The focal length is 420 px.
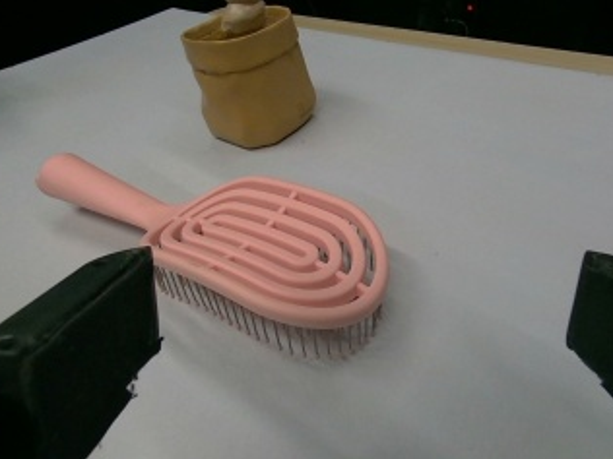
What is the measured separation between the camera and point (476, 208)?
0.752ft

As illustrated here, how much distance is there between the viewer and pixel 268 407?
163 mm

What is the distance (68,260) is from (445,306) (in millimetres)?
207

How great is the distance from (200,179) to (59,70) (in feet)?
1.102

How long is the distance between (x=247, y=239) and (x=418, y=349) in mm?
85

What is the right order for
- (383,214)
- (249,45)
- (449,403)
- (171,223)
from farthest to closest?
(249,45)
(383,214)
(171,223)
(449,403)

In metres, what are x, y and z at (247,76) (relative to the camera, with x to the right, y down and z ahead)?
(-0.037, -0.098, 0.269)

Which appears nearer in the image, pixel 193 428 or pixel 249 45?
pixel 193 428

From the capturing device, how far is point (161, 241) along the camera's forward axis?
193 mm

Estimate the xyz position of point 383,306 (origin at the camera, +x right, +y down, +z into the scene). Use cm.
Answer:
(3.5, 3.5, 19.0)

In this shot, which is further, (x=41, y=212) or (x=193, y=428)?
(x=41, y=212)

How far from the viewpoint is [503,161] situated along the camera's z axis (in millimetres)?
257

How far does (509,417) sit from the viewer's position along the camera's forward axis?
0.147 meters

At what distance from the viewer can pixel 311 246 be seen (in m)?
0.176

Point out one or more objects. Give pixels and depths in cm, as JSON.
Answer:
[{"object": "small tan bag", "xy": [249, 84], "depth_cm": 27.2}, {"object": "pink hairbrush", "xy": [253, 244], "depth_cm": 17.9}]

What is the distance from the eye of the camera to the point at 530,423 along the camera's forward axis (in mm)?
145

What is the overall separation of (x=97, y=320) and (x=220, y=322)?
0.433 ft

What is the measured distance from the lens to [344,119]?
323 mm
